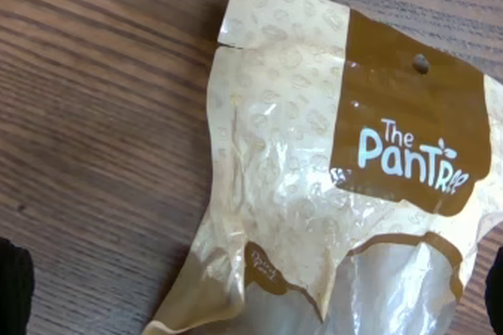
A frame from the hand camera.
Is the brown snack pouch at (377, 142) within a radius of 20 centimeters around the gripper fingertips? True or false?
True.
